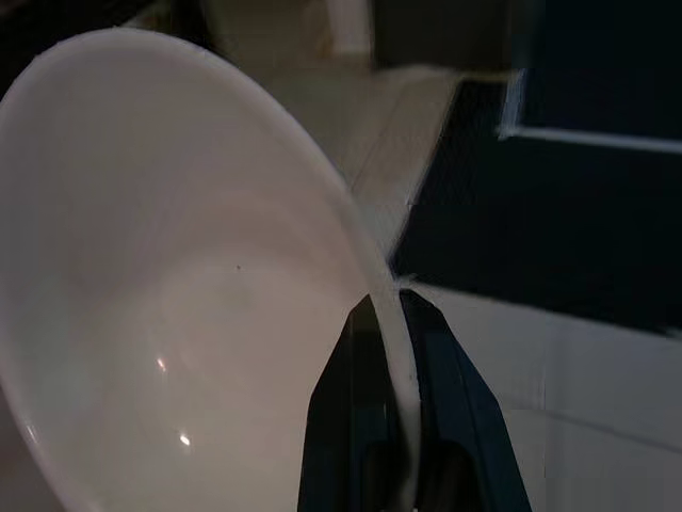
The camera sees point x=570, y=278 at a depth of 0.84 metres.
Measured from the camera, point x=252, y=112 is 0.07 metres away.
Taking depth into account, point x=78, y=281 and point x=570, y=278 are 0.88 metres apart.
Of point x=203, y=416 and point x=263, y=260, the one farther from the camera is point x=203, y=416.
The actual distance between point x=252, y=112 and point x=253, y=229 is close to 0.05 metres.
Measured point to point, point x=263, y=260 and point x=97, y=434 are 0.09 metres apart.
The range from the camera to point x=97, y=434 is 0.15 metres.
